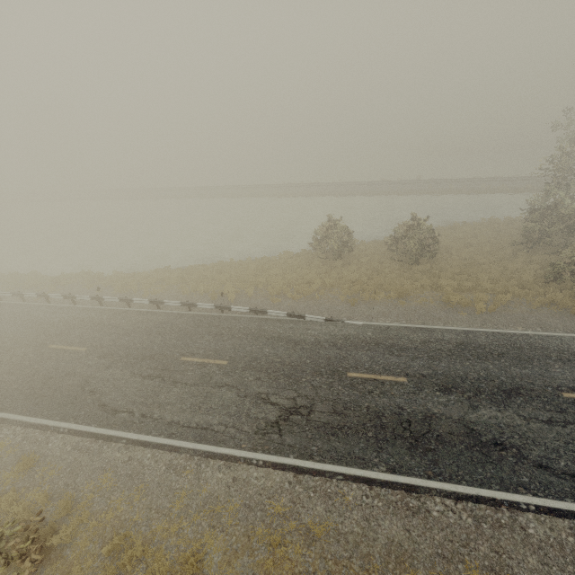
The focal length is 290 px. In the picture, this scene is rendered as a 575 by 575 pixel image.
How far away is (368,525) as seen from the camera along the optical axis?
7547 mm

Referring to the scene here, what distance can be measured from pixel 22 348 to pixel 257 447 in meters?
13.7

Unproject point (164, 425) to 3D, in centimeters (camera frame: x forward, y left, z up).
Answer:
(1030, 439, -494)

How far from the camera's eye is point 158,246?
92.4 ft

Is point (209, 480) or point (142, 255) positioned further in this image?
point (142, 255)

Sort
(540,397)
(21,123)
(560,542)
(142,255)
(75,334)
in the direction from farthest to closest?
1. (21,123)
2. (142,255)
3. (75,334)
4. (540,397)
5. (560,542)

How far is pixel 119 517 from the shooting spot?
8102 mm

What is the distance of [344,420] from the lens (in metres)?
9.88

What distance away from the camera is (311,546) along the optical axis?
7.25 m

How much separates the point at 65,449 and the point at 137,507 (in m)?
3.84

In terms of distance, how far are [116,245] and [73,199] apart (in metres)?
30.1

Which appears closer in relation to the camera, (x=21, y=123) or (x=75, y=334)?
(x=75, y=334)

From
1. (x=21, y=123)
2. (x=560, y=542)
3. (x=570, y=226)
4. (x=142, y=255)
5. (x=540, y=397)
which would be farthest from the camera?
(x=21, y=123)

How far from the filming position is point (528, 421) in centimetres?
935

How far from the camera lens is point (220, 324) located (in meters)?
15.2

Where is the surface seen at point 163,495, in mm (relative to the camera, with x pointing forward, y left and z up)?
(8508, 3656, -6155)

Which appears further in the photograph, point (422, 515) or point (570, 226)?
point (570, 226)

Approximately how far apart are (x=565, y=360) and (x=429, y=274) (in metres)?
7.88
